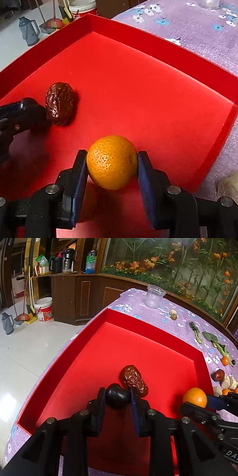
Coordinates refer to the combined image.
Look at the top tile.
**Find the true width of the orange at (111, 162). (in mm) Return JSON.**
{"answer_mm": 31}

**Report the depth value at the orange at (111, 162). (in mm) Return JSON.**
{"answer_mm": 98}

